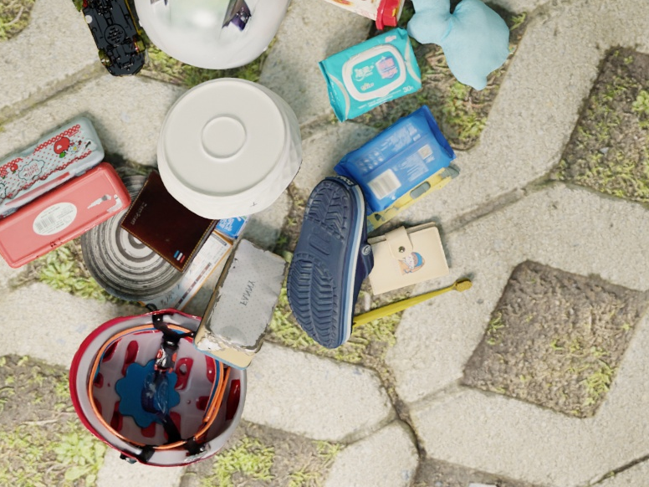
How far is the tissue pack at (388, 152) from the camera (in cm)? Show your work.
Edge pixels: (336, 173), (430, 111)
Actual size ≈ 15.9 cm
Size in pixels = √((430 − 336)² + (173 − 111)²) = 113 px
Focal length ≈ 770 px
Depth = focal length × actual size / size in pixels = 770 × 15.9 / 113 = 108.3 cm
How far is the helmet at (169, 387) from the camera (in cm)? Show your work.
Edge pixels: (69, 387), (245, 387)
Actual size ≈ 24.4 cm
Size in pixels = 245 − 69 = 176 px
Depth = focal length × actual size / size in pixels = 770 × 24.4 / 176 = 106.8 cm
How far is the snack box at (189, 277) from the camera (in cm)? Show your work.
Edge pixels: (225, 237), (153, 310)
Actual size ≈ 14.9 cm
Size in pixels = √((225 − 153)² + (310 − 237)²) = 103 px
Depth = focal length × actual size / size in pixels = 770 × 14.9 / 103 = 111.4 cm
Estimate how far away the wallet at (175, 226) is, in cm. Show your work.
Edge pixels: (136, 197), (201, 246)
Actual size ≈ 11.3 cm
Size in pixels = √((201 − 136)² + (246 − 197)²) = 81 px
Depth = focal length × actual size / size in pixels = 770 × 11.3 / 81 = 107.4 cm
